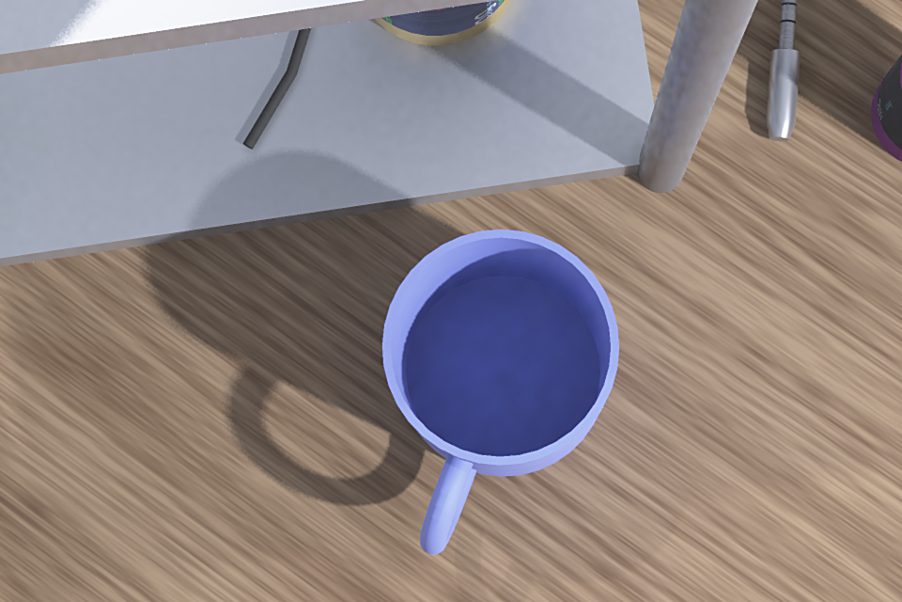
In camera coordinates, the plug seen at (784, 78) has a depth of 757 mm.
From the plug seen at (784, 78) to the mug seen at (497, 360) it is 166 mm.
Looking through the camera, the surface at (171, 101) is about 760 mm away.
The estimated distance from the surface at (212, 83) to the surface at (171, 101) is 19 mm.
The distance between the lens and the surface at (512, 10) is 760 mm.
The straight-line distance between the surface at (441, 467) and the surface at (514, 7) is 193 mm.
